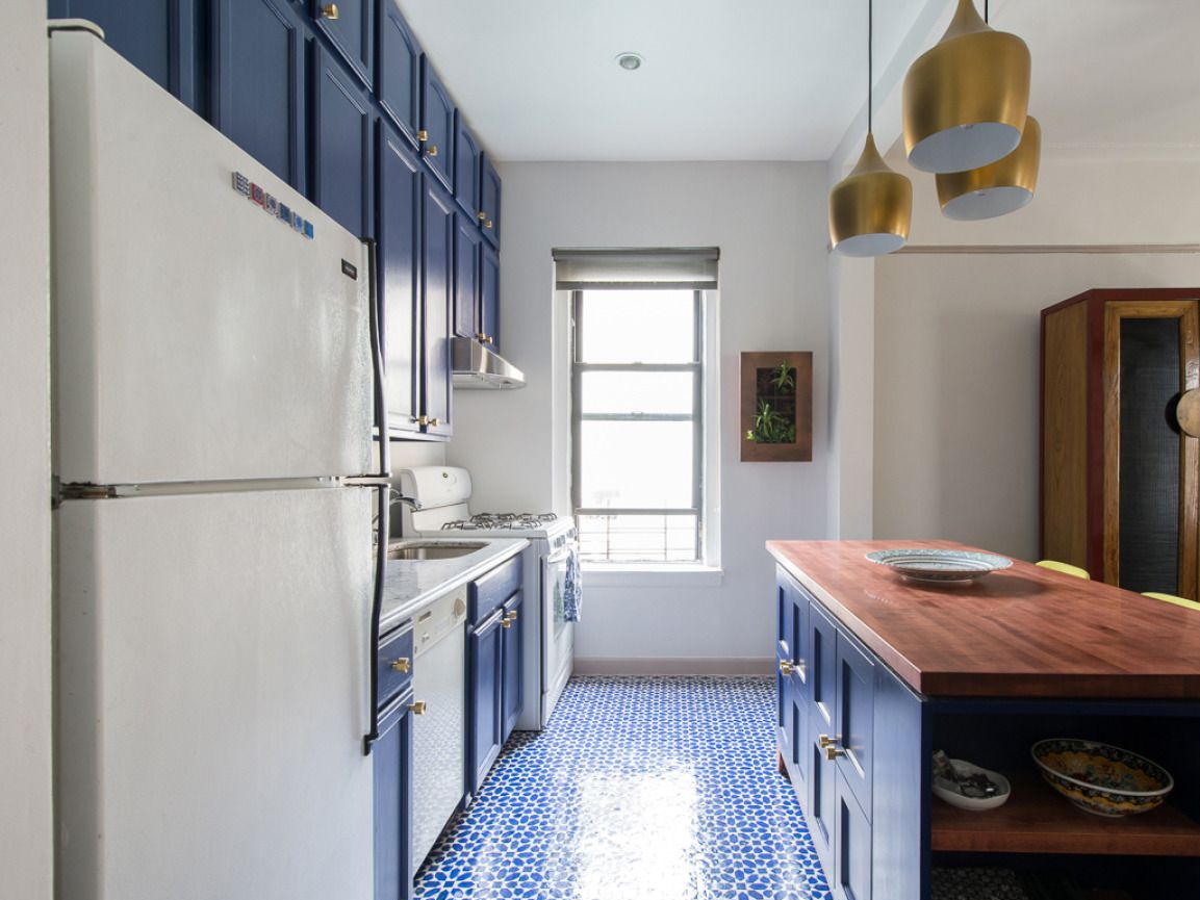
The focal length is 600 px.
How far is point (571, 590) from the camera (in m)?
3.059
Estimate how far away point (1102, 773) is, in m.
1.106
